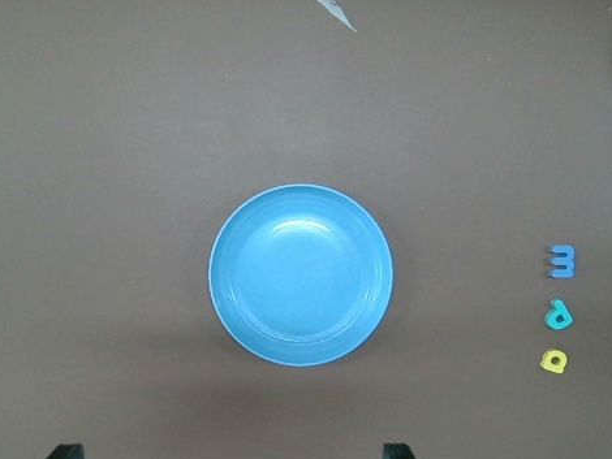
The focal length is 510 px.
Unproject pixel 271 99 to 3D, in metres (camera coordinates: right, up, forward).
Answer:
(-0.039, 0.142, 0.562)

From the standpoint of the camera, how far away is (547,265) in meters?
0.586

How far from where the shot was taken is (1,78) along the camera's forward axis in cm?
54.1

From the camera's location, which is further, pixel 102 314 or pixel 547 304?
pixel 547 304

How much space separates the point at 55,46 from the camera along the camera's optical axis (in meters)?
0.544

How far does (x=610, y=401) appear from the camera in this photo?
0.593 meters

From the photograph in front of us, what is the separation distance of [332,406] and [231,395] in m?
0.117

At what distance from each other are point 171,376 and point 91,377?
92mm

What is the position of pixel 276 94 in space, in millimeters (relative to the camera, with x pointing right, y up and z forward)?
(-33, 147, 562)

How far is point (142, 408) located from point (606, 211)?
57.0 centimetres

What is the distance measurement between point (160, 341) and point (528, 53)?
51.6cm

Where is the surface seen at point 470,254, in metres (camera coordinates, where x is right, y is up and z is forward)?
(0.183, -0.029, 0.580)

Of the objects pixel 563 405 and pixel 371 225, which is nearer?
pixel 371 225

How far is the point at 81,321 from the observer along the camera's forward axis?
549 mm

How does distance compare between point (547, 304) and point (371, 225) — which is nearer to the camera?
point (371, 225)

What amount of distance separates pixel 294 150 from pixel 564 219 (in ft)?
1.020

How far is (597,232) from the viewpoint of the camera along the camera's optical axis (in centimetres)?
58.9

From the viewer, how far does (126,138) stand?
551 mm

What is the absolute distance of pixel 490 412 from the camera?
583 millimetres

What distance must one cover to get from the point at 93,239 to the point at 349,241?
0.286 metres

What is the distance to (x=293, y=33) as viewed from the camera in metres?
0.563
